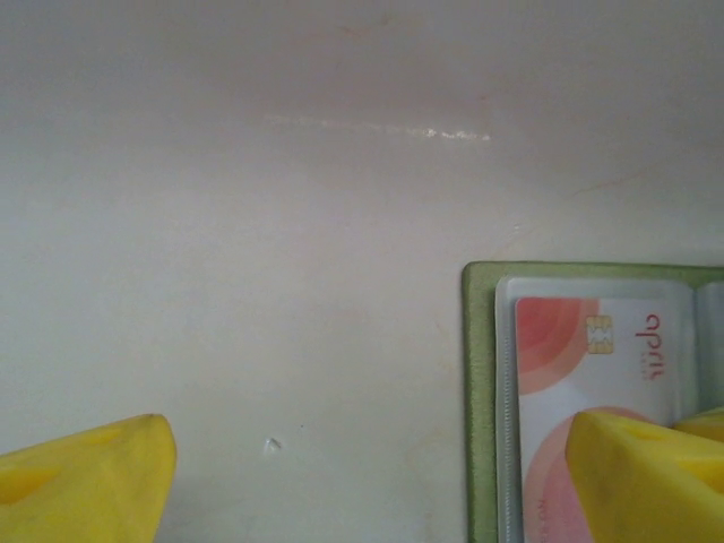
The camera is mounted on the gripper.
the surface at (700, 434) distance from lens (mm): 122
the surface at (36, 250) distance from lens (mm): 135
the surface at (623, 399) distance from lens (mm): 137
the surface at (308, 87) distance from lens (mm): 151
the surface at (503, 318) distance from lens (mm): 144
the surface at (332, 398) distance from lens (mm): 136
